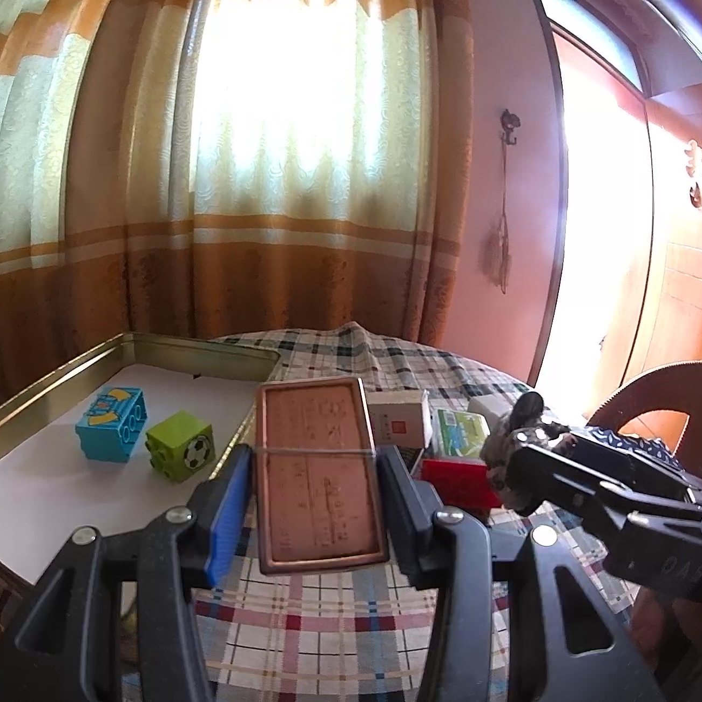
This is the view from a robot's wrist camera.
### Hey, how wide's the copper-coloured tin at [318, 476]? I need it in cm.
Around 4.1cm, I'd say.

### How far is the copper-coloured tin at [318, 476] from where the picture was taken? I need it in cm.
10.7cm from the camera.

